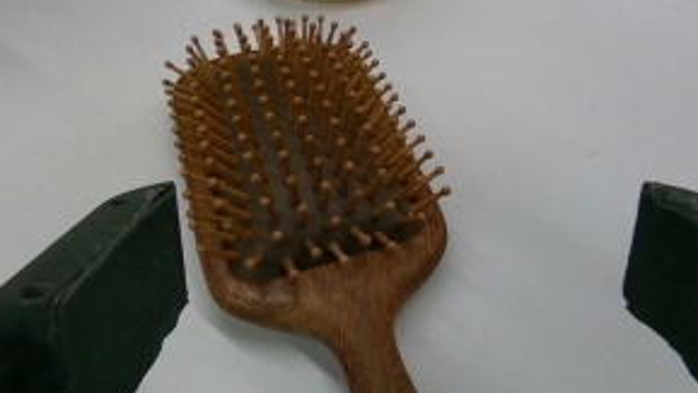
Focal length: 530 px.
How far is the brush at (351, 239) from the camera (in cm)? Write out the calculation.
Physical size ≈ 8.1 cm
Opposite edges: (203, 268), (445, 222)
Size in the image = √((445 − 203)² + (268 − 222)²) = 246 px
Distance = focal length × physical size ÷ size in the image = 530 × 8.1 ÷ 246 = 17.5 cm
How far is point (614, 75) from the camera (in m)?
0.257
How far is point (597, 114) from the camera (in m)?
0.238
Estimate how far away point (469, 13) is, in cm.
28.9
